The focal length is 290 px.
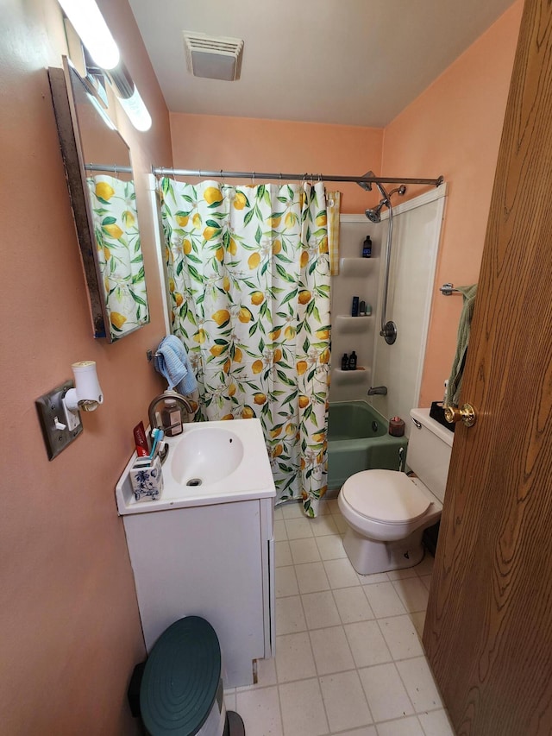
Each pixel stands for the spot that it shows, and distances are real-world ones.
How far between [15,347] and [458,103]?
204 cm

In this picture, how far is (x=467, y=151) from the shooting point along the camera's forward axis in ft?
4.52

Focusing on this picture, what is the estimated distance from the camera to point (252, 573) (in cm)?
99

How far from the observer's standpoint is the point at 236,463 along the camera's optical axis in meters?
1.18

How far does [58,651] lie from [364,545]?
4.49 feet

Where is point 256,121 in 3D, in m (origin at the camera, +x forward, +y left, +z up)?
(1.93, 0.13, 1.64)

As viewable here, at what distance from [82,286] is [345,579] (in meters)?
1.74

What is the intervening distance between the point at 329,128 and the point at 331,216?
74 centimetres

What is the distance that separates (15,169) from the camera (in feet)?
1.58

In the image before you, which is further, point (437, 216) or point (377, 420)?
point (377, 420)

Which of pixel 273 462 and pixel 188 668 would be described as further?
pixel 273 462

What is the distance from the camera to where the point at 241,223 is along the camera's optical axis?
5.10ft

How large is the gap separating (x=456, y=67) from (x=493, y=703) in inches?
96.7

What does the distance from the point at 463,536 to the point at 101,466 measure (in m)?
1.06

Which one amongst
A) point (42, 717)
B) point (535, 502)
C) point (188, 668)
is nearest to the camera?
point (42, 717)

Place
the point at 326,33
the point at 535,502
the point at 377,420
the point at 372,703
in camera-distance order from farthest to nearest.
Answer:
the point at 377,420 > the point at 326,33 > the point at 372,703 > the point at 535,502

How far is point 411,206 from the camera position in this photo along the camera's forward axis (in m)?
1.81

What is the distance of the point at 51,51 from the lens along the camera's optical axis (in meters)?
0.58

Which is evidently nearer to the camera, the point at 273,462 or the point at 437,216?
the point at 437,216

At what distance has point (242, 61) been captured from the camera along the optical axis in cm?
144

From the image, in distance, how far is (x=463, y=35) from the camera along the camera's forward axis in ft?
4.20

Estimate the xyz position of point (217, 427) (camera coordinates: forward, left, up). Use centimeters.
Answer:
(133, 27, -27)

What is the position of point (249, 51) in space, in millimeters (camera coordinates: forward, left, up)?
(1378, 125, 1505)
